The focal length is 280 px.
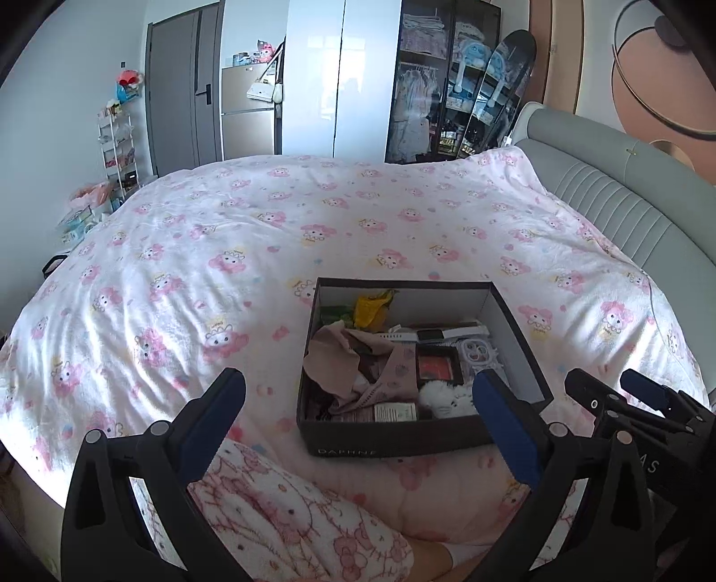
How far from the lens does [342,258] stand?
2.006 ft

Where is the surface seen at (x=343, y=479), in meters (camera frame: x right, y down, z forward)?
(-0.015, 0.222, 0.274)

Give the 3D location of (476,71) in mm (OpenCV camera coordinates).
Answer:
(907, -1662, 1416)

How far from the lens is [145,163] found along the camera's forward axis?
1.929 m

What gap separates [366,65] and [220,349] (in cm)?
196.8

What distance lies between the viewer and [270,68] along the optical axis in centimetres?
141.0

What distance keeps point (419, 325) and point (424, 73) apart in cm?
199.1

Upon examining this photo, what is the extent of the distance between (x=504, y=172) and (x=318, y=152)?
1.336 meters

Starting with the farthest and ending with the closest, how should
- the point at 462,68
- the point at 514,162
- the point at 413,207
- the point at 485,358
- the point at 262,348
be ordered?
the point at 462,68 > the point at 514,162 > the point at 413,207 > the point at 262,348 > the point at 485,358

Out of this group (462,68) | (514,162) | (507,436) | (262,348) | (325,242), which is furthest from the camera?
(462,68)

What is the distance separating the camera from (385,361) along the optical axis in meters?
0.359

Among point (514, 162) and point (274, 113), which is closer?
point (514, 162)

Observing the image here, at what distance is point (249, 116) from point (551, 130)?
1.969 m

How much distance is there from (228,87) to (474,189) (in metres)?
1.846

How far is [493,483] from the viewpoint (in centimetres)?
25.6

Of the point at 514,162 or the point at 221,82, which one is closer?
the point at 514,162

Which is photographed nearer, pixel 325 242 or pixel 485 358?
pixel 485 358

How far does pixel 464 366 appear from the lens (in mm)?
368

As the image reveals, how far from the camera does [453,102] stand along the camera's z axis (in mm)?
1612

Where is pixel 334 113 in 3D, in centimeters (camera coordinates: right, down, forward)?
(-15.6, -127.1, 164.9)

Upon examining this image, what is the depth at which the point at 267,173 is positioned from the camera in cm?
97.9

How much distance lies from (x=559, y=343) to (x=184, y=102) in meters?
3.040

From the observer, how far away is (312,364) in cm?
30.2
